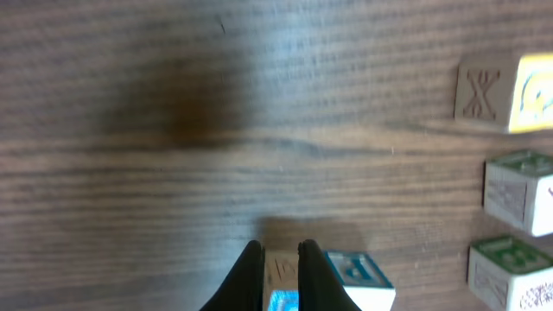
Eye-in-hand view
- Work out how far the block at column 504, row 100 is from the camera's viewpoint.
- The distance between the lens and the block at column 504, row 100 is 115 mm.
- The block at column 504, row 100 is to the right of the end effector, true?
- yes
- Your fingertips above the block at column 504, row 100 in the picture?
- No.
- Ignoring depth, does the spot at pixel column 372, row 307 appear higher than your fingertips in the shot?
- No.
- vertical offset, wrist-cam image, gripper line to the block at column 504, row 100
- Viewed through the wrist-mounted camera, the block at column 504, row 100 is displaced vertically from the gripper's boresight by 42 mm up.
